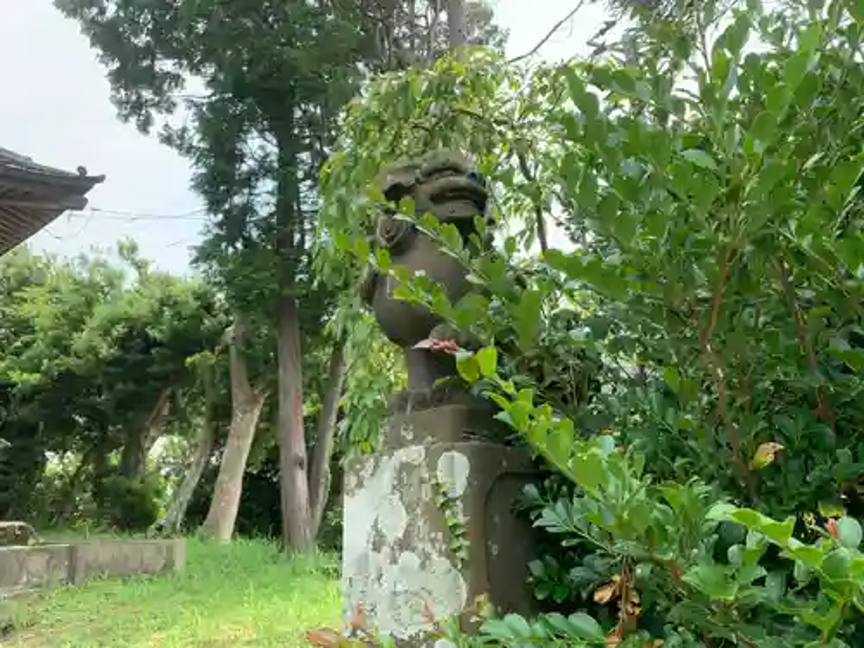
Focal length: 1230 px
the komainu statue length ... 0.8 metres.
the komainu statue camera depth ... 3.8 metres.
